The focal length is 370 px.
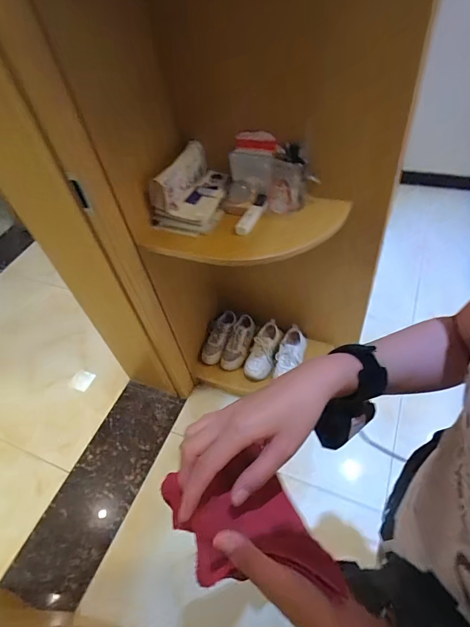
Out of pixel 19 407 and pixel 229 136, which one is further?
pixel 19 407

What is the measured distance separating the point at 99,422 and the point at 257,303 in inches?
31.19

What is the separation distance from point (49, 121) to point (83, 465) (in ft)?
3.785

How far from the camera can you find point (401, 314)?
5.823 ft

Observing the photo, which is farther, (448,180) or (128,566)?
(448,180)

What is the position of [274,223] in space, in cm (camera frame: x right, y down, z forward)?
(10.2, -23.5, 96.0)

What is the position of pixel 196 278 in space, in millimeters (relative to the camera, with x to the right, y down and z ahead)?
(-132, -120, 1254)

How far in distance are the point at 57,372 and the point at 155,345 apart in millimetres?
546

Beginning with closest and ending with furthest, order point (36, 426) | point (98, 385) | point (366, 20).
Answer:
1. point (366, 20)
2. point (36, 426)
3. point (98, 385)

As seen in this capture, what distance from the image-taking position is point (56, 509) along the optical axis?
1264 millimetres

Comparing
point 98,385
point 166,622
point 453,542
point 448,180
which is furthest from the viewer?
point 448,180

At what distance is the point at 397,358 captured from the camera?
14.86 inches

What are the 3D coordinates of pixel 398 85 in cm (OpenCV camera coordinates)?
(37.6, -52.2, 84.5)

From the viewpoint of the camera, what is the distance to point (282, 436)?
0.923ft

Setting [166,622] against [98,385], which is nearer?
[166,622]

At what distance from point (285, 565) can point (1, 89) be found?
0.862m

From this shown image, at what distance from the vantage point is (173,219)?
0.973 metres

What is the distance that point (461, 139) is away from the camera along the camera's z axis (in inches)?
69.76

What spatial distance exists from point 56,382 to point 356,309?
1278 millimetres

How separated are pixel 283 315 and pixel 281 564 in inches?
48.46

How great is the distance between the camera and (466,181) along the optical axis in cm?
192.7

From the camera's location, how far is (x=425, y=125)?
1681 millimetres

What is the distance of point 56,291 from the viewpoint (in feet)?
6.639
